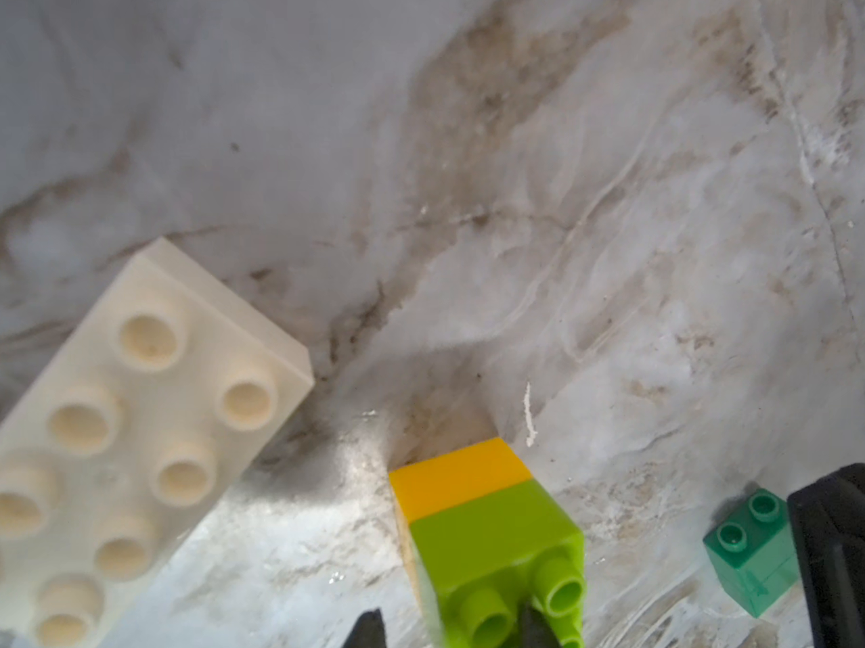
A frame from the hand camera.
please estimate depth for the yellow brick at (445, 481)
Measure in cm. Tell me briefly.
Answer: The z-distance from the camera to the yellow brick at (445, 481) is 10.9 centimetres.
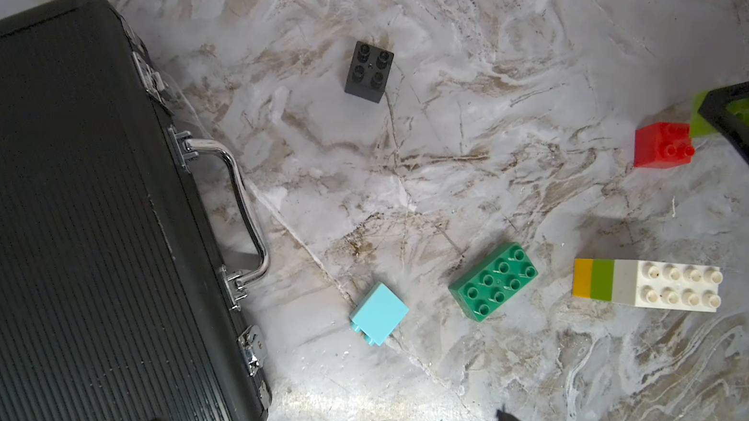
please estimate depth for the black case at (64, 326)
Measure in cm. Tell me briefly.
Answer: The z-distance from the camera to the black case at (64, 326) is 20.5 centimetres.
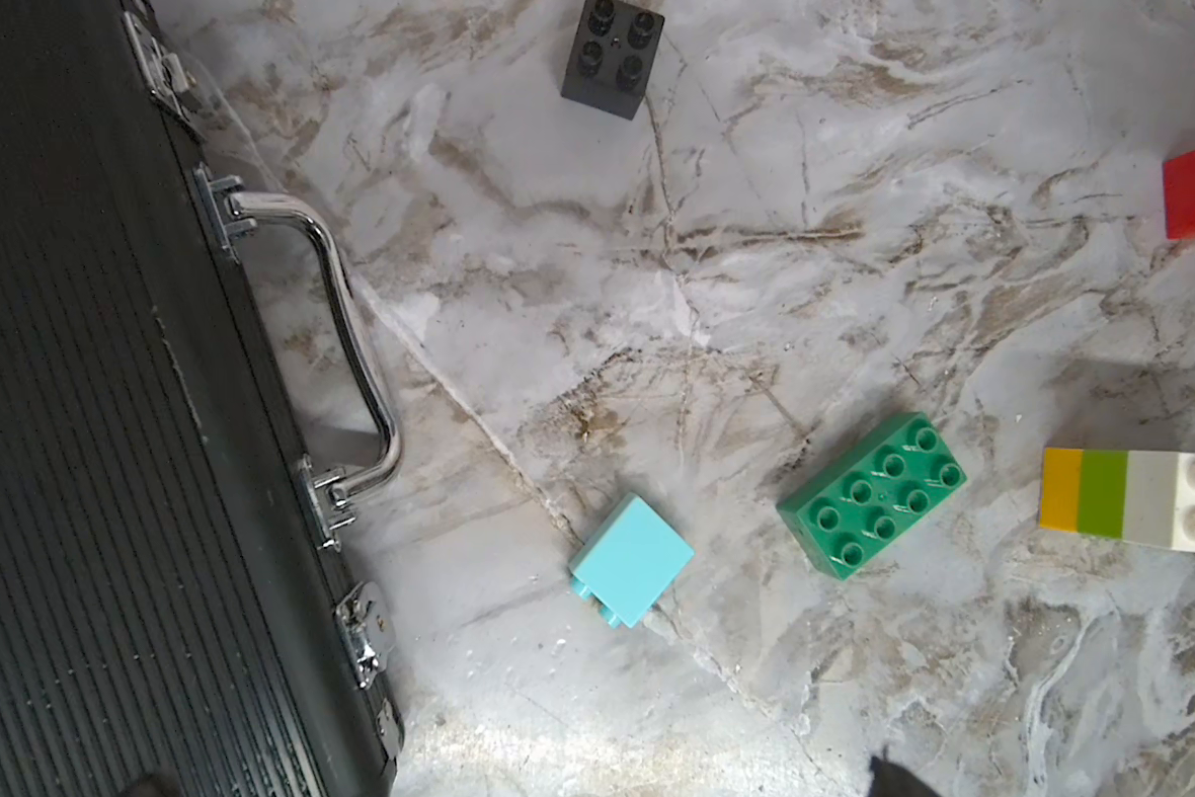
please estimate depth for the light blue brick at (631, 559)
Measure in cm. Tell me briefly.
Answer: The z-distance from the camera to the light blue brick at (631, 559) is 26.6 centimetres.
